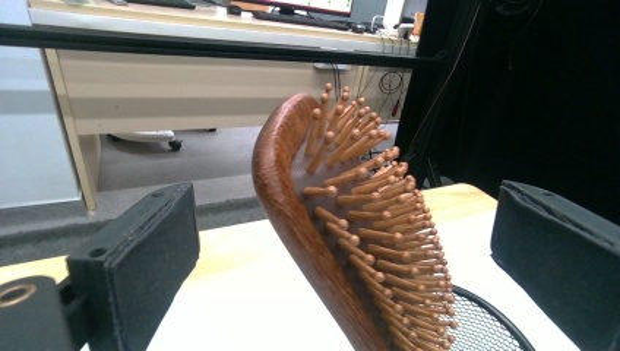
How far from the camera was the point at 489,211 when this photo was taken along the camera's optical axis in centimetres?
47.2

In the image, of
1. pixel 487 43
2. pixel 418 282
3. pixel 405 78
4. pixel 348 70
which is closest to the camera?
pixel 418 282

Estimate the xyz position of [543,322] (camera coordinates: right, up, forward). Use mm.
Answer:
(227, -144, 307)

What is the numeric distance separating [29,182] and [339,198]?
1411 millimetres

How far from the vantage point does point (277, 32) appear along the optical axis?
120.1 cm

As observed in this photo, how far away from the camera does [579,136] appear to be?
1090 mm

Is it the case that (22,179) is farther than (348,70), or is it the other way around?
(348,70)

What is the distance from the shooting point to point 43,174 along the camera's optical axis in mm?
1101

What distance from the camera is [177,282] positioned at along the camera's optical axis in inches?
3.14

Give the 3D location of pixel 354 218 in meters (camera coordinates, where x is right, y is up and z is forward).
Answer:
(0.013, -0.013, 0.093)

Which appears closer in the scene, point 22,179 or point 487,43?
point 22,179

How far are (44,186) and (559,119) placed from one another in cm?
186.8

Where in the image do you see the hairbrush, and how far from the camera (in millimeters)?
(344, 227), 72 millimeters

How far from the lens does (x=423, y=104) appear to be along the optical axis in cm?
134.3

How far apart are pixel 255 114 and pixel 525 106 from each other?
1.09 m

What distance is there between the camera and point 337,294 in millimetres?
95

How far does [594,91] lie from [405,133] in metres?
0.64

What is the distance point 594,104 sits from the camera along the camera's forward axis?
1.04 metres
